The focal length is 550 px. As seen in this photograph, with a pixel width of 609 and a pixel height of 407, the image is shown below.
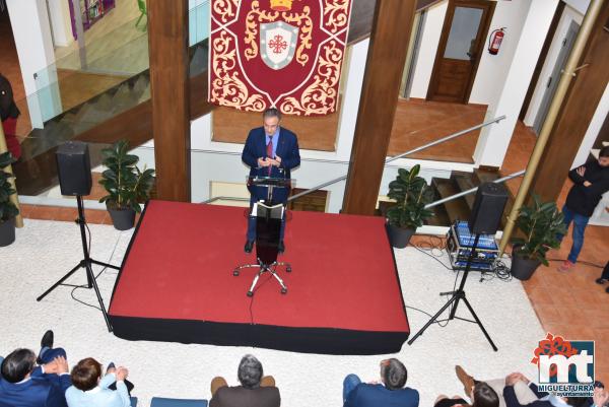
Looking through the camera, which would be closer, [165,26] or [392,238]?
[165,26]

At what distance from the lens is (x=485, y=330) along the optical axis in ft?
17.6

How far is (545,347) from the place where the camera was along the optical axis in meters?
3.90

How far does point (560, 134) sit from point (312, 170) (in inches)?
112

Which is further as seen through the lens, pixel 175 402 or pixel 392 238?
pixel 392 238

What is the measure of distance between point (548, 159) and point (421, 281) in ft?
6.71

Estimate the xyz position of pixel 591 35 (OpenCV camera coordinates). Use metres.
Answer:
(2.94, -1.73, 5.59)

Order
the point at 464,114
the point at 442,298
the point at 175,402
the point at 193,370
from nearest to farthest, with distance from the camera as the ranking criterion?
the point at 175,402
the point at 193,370
the point at 442,298
the point at 464,114

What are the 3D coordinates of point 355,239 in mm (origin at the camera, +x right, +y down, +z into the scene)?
(570, 395, 6070)

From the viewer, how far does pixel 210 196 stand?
6656mm

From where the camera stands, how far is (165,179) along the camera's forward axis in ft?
20.5

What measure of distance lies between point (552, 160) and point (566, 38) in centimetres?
435

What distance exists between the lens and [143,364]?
478 centimetres

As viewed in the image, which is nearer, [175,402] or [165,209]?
[175,402]

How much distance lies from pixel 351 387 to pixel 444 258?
2607 mm

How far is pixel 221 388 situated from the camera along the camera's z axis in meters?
3.59

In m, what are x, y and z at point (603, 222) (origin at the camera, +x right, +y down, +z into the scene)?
(4.09, 0.26, 7.46)

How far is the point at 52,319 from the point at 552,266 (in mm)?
5513

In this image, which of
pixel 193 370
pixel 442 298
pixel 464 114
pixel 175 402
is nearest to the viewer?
pixel 175 402

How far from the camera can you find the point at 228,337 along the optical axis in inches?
196

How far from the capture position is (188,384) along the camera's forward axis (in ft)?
15.3

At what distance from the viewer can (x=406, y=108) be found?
445 inches

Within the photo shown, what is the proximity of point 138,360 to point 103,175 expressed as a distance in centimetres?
218
